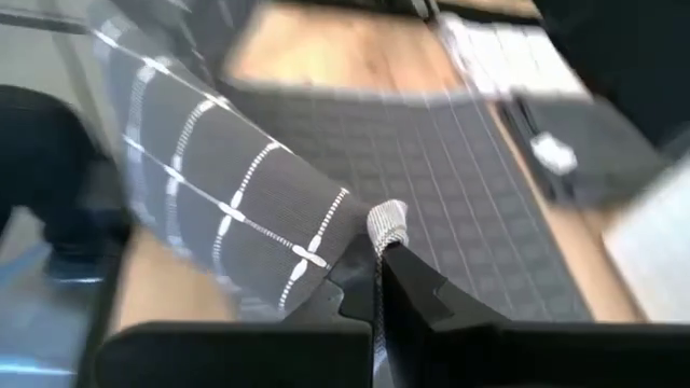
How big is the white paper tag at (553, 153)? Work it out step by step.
Actual size ~ 6.8 cm
Endpoints: (533, 139), (574, 168)
Apparent size = sqrt((574 - 533)**2 + (168 - 139)**2) = 50 px
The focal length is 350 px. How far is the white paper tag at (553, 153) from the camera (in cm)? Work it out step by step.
Distance from the camera = focal length * actual size / apparent size = 350 * 6.8 / 50 = 47.6 cm
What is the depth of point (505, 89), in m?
0.570
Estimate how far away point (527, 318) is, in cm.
36.4
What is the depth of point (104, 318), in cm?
28.1
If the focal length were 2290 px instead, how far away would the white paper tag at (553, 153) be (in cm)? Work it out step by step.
Distance from the camera = focal length * actual size / apparent size = 2290 * 6.8 / 50 = 311.4 cm
